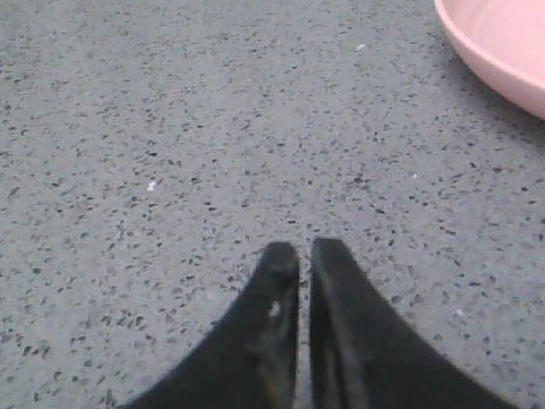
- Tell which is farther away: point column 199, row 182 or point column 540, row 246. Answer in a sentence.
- The farther one is point column 199, row 182.
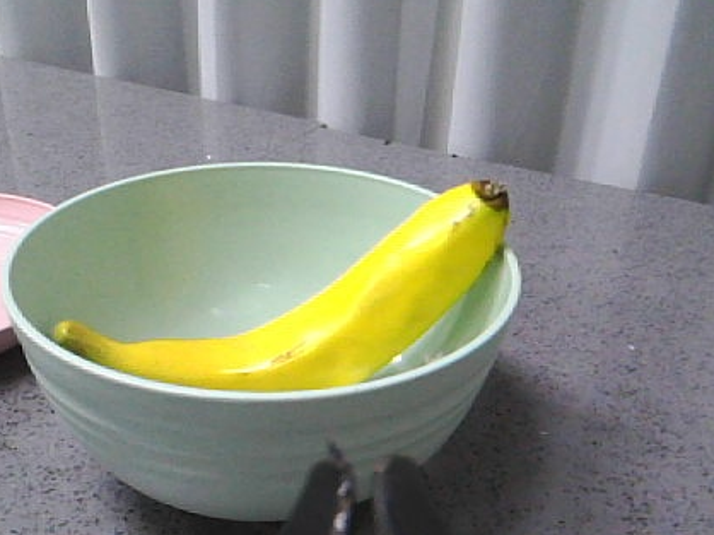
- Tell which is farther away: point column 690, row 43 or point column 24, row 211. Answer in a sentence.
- The farther one is point column 690, row 43.
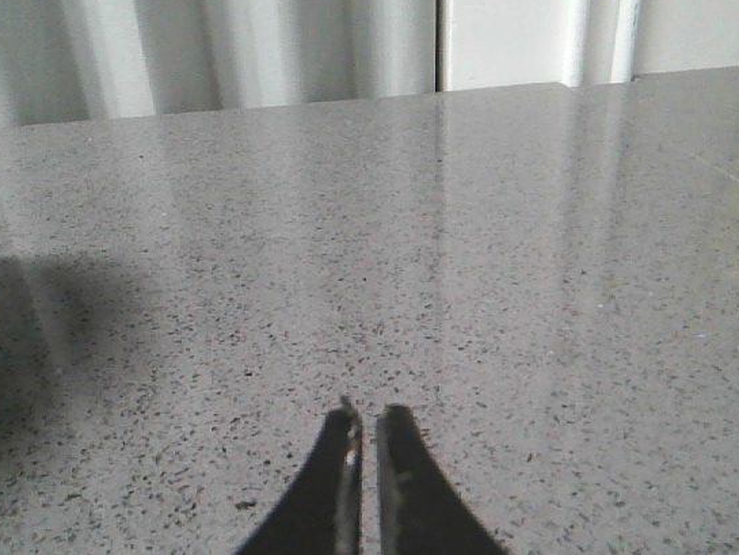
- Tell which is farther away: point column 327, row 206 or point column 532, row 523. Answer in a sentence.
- The farther one is point column 327, row 206.
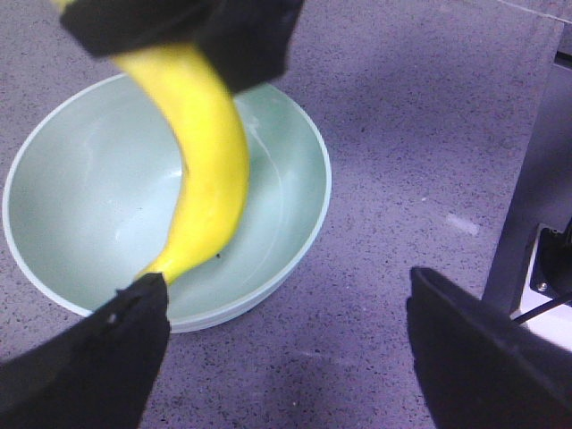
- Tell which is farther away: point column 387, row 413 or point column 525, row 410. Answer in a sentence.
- The farther one is point column 387, row 413.
